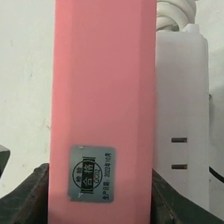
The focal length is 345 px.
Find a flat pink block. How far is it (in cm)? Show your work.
Location: (101, 58)
Endpoints: (50, 127), (153, 131)
Span in the image = √((153 - 50)² + (131 - 127)²) = 103 px
Actual span ≈ 2.9 cm
Distance from the camera = focal length · actual span / span in the image = 345 · 2.9 / 103 = 9.7 cm
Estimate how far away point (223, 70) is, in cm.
26.9
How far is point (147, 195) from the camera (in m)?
0.099
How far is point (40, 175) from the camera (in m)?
0.125
